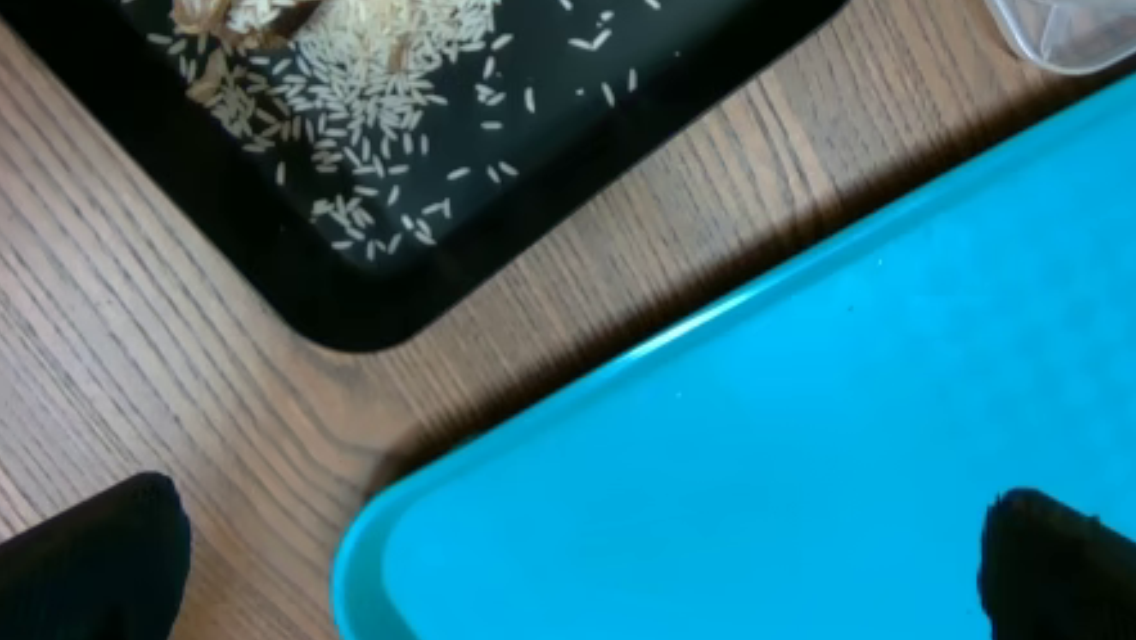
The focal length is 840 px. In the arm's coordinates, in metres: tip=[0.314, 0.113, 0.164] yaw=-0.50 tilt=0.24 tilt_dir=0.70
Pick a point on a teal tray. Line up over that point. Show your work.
Teal tray: pixel (1103, 327)
Spot straight below the gripper: (541, 219)
Offset right in the picture ≈ 0.191 m
Offset up in the picture ≈ -0.043 m
Picture right, in the arm's axes = (cos(yaw), sin(yaw)) = (cos(-0.50), sin(-0.50)) = (0.878, -0.479)
Picture up, in the arm's axes = (-sin(yaw), cos(yaw)) = (0.479, 0.878)
Move = offset right · picture right + offset up · picture up = 0.191 · (0.878, -0.479) + (-0.043) · (0.479, 0.878) = (0.147, -0.129) m
New position = tip + move = (0.314, 0.113) + (0.147, -0.129) = (0.461, -0.016) m
Length of the move = √(0.147² + (-0.129)²) = 0.196 m
Lined up already (within 0.02 m)? 0.196 ≥ 0.02, so no
